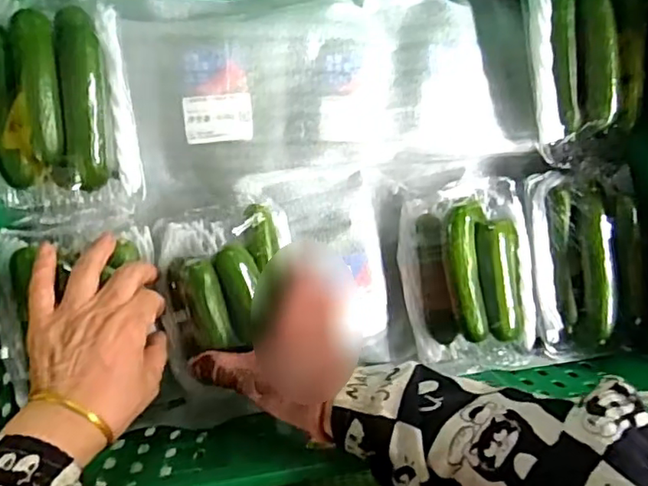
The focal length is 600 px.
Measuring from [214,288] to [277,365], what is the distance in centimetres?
9.2

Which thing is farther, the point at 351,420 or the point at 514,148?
the point at 514,148

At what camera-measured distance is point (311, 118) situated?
1.751 feet

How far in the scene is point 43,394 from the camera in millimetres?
420

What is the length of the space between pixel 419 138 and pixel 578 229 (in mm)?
173

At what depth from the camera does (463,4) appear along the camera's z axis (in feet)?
1.839

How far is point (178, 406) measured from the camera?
1.812ft

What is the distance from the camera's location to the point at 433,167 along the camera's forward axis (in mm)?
602

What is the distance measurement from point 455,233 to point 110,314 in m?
0.288

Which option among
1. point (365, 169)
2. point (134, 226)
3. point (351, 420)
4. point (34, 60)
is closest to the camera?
point (351, 420)

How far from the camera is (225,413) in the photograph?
54.9cm

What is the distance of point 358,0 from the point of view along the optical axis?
545 millimetres

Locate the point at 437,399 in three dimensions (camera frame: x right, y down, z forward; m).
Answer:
(0.075, 0.101, 0.386)

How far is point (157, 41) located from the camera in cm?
53.1

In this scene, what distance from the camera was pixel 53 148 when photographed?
45.5 centimetres

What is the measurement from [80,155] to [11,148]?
0.207 ft

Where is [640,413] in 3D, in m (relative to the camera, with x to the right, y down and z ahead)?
(0.168, 0.090, 0.308)

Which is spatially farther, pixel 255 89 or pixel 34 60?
pixel 255 89

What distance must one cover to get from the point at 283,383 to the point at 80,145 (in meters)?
0.232

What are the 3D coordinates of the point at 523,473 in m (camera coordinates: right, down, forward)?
(0.111, 0.128, 0.328)

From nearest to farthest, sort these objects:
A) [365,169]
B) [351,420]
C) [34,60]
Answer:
1. [351,420]
2. [34,60]
3. [365,169]

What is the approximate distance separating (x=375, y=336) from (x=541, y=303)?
16.4 centimetres

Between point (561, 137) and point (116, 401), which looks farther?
point (561, 137)
